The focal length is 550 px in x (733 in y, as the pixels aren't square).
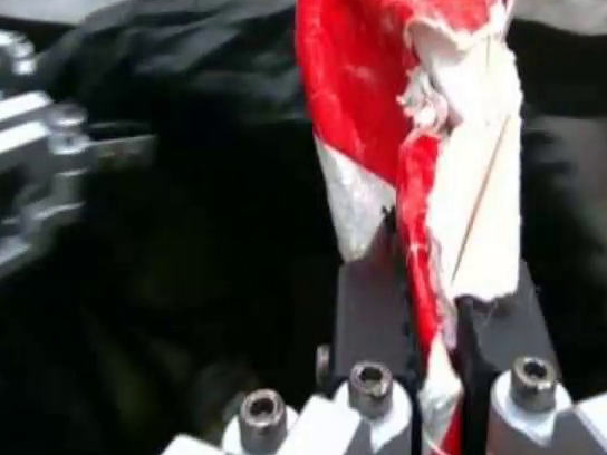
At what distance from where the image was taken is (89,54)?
0.718 ft

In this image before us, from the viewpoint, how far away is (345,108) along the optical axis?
5.10 inches

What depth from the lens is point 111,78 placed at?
22.1cm

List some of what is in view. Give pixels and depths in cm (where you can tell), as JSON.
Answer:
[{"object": "black bag", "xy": [166, 297]}, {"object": "wrapper", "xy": [412, 76], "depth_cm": 11.9}]

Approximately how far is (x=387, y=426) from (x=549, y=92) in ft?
2.57

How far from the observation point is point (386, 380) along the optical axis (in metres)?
0.09

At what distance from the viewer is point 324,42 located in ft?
0.43

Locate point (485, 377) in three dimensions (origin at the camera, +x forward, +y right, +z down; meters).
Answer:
(0.093, 0.032, 0.020)

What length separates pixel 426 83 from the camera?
4.59 inches

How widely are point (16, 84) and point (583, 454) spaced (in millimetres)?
202

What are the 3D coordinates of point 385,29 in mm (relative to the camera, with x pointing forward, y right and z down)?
(121, 19, -33)

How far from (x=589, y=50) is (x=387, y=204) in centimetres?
74.5

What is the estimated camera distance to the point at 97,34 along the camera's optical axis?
8.64 inches

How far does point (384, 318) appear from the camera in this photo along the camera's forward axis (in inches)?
4.21

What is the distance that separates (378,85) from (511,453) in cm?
6.8
